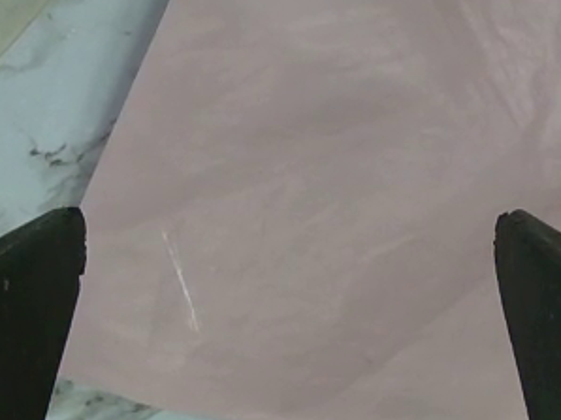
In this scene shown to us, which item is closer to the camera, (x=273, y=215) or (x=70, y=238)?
(x=70, y=238)

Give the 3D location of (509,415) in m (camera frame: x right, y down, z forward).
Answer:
(0.133, 0.118, 0.432)

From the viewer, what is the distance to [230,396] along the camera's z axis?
398 mm

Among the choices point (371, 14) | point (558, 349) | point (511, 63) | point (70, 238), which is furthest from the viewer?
point (511, 63)

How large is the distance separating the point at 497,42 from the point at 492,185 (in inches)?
3.01

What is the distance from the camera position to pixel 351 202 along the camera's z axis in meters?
0.372

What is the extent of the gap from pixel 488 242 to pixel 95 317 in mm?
207

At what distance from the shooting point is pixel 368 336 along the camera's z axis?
40.4 centimetres

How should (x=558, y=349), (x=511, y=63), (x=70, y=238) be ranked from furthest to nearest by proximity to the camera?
(x=511, y=63) > (x=70, y=238) > (x=558, y=349)

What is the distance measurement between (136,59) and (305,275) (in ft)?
0.454

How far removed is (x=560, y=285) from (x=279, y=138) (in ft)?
0.810

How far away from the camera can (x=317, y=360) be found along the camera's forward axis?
40.2cm

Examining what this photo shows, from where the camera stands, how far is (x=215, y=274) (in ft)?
1.214

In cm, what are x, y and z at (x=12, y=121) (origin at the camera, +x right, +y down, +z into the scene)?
(-11.6, -3.9, 32.1)

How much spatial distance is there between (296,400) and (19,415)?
29.4 centimetres

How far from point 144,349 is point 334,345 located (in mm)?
99

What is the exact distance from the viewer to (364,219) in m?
0.377

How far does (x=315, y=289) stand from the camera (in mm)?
386

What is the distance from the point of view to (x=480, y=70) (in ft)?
1.178

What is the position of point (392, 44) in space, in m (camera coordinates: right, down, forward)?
(0.054, -0.079, 0.344)

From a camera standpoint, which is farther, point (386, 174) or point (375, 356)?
point (375, 356)

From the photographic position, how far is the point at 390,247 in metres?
0.387

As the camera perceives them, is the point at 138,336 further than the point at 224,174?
Yes
